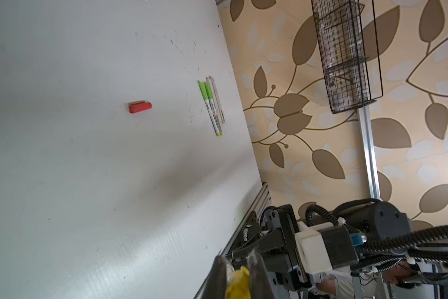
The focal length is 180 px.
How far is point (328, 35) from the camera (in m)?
0.545
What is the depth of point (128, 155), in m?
0.287
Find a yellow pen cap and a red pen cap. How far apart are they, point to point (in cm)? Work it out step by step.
Yellow pen cap: pixel (237, 295), depth ~ 7.7 cm
Red pen cap: pixel (139, 107), depth ~ 30.8 cm
Difference across the image ~ 21.9 cm
Depth difference = 30.8 - 7.7 = 23.1 cm
Distance = sqrt(difference across the image**2 + depth difference**2) = sqrt(21.9**2 + 23.1**2) = 31.8 cm
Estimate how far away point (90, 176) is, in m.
0.238
